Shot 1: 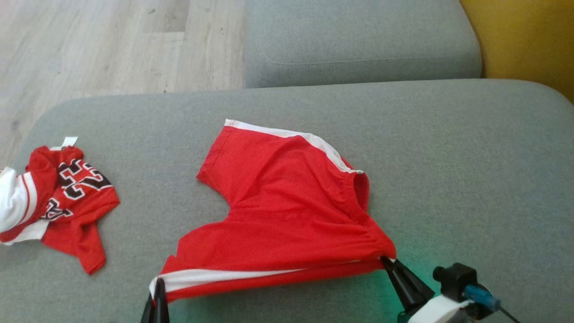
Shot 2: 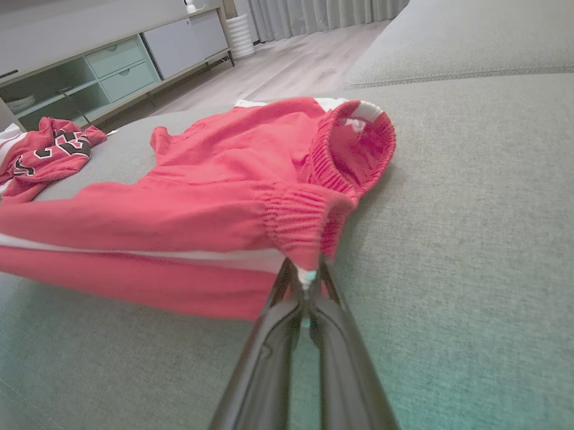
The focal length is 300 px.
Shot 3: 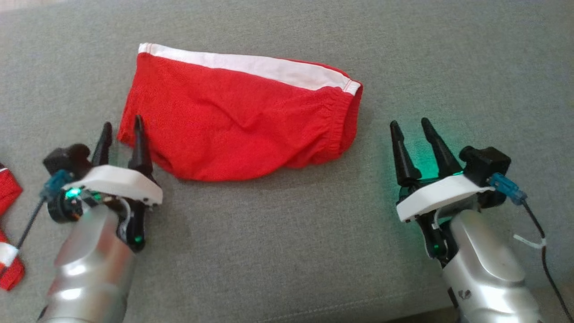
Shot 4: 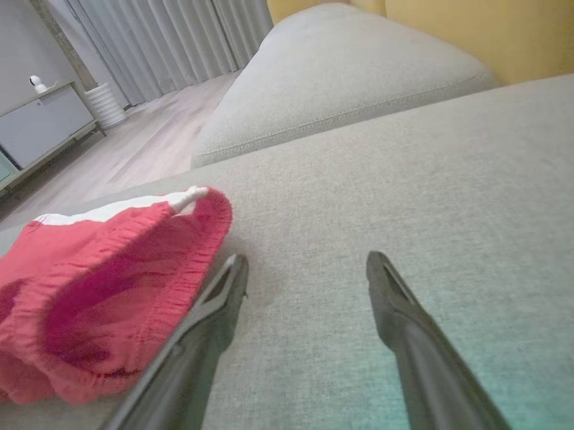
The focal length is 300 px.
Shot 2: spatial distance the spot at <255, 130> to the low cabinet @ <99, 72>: 216.8 centimetres
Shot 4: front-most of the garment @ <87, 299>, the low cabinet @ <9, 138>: the garment
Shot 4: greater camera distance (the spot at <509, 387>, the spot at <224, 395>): the spot at <224, 395>
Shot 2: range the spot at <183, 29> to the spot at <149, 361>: 285.3 centimetres
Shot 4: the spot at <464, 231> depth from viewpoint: 15.0 centimetres
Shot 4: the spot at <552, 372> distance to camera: 9.2 centimetres
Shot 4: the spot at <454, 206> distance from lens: 16.6 centimetres
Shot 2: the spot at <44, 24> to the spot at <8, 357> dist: 245.3 centimetres
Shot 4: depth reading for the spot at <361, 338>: 12.3 centimetres
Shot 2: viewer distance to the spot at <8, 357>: 20.7 centimetres
